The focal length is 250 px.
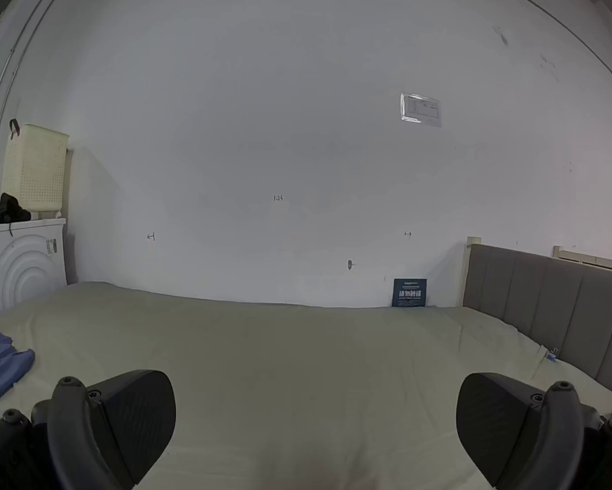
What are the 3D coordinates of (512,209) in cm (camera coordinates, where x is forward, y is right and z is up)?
(111.0, 116.7, 21.0)

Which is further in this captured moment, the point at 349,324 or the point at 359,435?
the point at 349,324

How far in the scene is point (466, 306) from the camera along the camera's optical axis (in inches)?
40.20

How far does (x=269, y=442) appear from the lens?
33.9cm

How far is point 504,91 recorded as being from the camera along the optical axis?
1.034 metres

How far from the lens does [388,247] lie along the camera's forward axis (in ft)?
3.707

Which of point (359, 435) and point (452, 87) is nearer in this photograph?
point (359, 435)

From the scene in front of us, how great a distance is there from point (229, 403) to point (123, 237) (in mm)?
1131

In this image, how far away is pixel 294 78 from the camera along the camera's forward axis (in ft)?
3.457

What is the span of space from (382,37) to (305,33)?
0.408 metres

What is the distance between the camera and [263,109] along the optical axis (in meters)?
1.070

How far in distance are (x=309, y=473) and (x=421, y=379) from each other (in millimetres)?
360

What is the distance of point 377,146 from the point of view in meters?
1.089

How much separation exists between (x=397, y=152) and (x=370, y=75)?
1.388 feet

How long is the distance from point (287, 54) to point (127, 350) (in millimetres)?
1385

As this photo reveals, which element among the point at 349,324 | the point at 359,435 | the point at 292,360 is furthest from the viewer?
the point at 349,324

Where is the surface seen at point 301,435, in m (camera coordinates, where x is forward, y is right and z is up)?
(0.359, -0.013, -0.330)

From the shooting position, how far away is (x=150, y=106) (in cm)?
106.0

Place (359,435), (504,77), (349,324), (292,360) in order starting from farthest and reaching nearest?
(504,77) > (349,324) > (292,360) > (359,435)

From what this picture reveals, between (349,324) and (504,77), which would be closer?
(349,324)

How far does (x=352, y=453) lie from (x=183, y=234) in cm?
111.1

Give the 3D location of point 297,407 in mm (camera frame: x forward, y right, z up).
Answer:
(436, -20, -321)

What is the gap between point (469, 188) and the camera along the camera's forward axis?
1103 millimetres
